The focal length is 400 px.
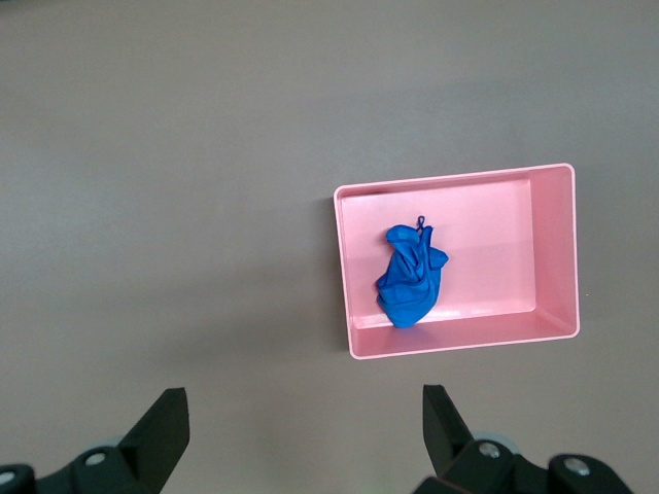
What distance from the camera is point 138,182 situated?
625mm

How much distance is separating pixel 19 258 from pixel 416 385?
68.4 centimetres

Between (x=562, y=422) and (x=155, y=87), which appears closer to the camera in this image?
(x=155, y=87)

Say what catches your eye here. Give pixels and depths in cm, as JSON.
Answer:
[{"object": "pink bin", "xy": [453, 345], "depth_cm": 56.4}]

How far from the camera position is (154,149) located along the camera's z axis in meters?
0.62

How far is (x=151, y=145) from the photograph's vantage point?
618 mm

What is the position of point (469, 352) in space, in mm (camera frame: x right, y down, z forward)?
(227, 172, 658)

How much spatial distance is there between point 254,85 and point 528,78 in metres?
0.42

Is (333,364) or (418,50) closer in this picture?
(418,50)

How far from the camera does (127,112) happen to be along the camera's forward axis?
2.006 feet

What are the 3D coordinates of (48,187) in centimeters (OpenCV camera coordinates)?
(-44.9, -9.7, 62.6)

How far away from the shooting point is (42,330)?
65.6cm

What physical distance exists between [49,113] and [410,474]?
83.5cm

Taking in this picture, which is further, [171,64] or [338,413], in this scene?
[338,413]

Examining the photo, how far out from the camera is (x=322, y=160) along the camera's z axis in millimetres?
619

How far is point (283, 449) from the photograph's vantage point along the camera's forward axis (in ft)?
2.23

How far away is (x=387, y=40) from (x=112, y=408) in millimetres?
747

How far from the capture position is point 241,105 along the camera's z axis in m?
0.61
